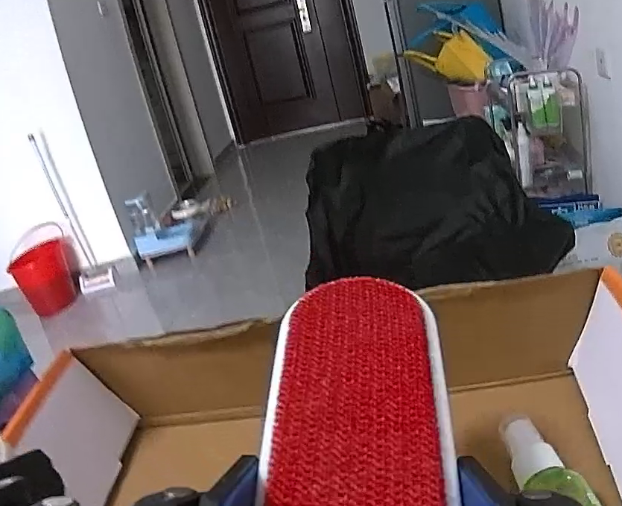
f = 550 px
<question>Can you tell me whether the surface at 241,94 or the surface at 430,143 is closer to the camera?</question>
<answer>The surface at 430,143.</answer>
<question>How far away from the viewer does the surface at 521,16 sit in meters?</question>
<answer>Approximately 2.10 m.</answer>
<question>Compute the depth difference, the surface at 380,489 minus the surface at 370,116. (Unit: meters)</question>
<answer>Approximately -4.23 m.</answer>
